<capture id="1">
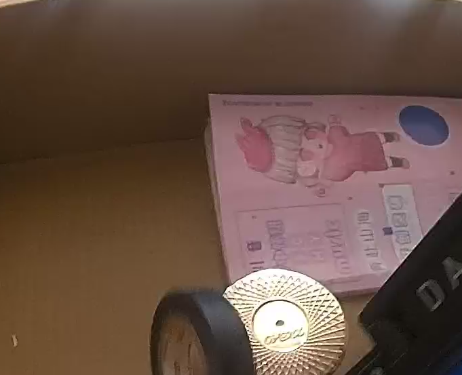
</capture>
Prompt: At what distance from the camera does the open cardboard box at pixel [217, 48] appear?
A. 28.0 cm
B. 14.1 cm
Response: A

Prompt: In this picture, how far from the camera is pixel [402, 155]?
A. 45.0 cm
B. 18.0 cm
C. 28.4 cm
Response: C

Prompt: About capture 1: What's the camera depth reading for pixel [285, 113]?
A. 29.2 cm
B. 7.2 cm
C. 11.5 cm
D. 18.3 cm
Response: A

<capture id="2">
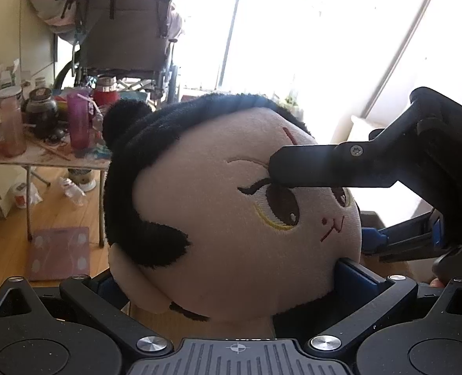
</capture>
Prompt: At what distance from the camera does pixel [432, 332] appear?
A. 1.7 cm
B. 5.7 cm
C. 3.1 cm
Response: B

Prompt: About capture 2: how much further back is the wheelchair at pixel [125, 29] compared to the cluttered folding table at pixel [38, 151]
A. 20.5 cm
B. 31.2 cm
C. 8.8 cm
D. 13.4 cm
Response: B

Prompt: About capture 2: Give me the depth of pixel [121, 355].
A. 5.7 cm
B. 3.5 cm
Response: A

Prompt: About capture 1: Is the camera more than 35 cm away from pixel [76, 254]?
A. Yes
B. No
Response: B

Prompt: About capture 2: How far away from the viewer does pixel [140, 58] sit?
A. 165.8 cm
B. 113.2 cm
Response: B

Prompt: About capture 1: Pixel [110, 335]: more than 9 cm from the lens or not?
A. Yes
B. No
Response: A

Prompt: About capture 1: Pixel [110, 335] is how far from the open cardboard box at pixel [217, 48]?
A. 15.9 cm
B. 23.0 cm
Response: A

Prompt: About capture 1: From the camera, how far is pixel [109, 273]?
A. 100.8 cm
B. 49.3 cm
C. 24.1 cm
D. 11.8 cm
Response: C

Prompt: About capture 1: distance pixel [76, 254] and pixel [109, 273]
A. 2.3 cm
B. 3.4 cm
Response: A

